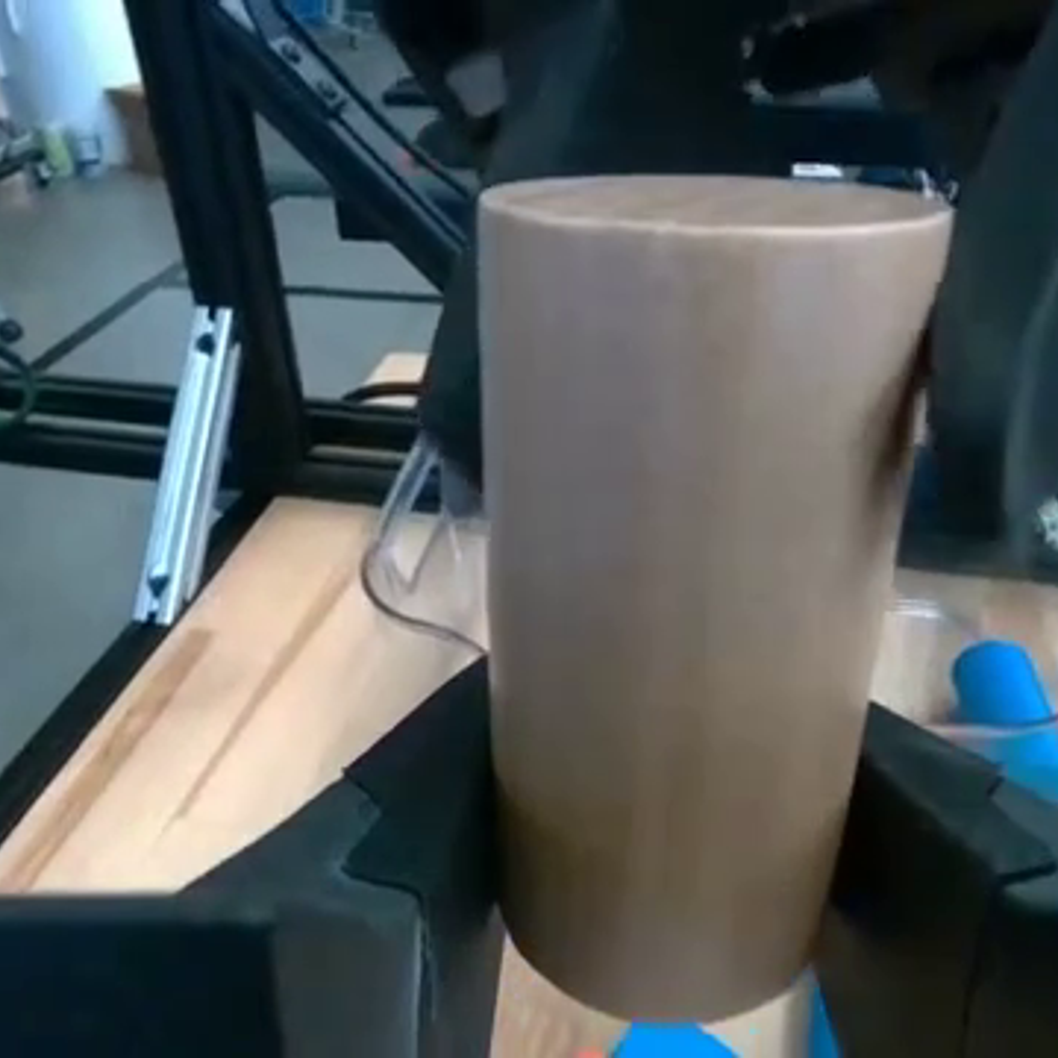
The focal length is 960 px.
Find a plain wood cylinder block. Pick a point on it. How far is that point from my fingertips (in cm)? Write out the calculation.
Where the fingertips would meet: at (646, 695), depth ~ 10.9 cm
Plain wood cylinder block: at (700, 559), depth ~ 6.3 cm
Ahead = object depth - fingertip depth = 6.3 - 10.9 = -4.6 cm
Right of the fingertips ~ -0.1 cm
Down from the fingertips ~ -1.7 cm
Straight-line distance = sqrt(ahead**2 + right**2 + down**2) = sqrt((-4.6)**2 + (-0.1)**2 + (-1.7)**2) = 4.9 cm
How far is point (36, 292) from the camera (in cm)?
281.6
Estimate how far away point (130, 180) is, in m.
3.759
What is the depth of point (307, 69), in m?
0.399
